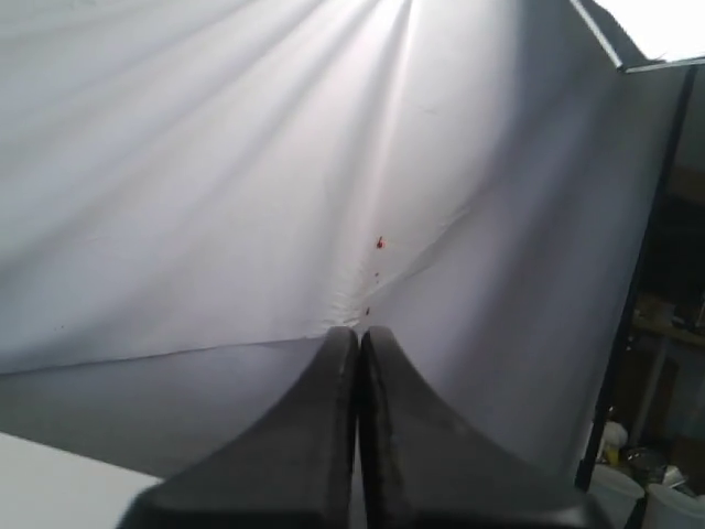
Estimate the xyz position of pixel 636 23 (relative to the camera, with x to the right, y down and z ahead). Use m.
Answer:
(0.331, -0.255, 0.636)

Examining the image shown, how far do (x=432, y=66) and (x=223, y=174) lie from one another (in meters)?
0.416

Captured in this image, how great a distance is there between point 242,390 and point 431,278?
0.421 m

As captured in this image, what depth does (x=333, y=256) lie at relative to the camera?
1.020 meters

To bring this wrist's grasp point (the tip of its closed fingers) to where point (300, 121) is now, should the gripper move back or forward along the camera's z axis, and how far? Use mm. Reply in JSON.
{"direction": "forward", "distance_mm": 850}

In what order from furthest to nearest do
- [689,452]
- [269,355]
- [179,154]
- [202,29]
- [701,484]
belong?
[689,452] → [701,484] → [269,355] → [179,154] → [202,29]

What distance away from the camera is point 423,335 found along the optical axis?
1.045 m

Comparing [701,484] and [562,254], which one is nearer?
[562,254]

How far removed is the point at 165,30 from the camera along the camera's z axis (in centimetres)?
90.2

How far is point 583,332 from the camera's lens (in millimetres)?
1031

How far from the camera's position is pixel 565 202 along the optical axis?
98.4cm

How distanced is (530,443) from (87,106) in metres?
1.015

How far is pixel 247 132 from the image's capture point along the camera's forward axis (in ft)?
3.149

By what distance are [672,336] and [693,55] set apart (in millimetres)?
3352

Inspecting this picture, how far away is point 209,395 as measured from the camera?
1.044m

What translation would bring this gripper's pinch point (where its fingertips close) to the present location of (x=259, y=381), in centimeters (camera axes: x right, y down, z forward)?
(-17.8, 23.3, 92.5)

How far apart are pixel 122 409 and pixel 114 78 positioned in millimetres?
605

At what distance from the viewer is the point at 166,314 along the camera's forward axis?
1.024 meters

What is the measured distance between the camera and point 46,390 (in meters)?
1.033

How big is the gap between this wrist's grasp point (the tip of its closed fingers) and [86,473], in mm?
746

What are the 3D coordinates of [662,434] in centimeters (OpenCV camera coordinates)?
(197.2, 121.4, 347.0)

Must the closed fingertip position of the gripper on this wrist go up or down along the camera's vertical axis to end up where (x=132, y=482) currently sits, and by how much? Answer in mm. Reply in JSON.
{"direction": "down", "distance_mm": 286}

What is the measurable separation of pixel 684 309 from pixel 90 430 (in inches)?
125.99

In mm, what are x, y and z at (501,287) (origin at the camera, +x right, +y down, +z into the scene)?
(285, 83, 1031)

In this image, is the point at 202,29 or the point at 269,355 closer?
the point at 202,29

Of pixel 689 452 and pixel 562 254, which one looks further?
pixel 689 452

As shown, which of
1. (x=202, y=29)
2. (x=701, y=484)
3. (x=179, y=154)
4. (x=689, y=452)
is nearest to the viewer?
(x=202, y=29)
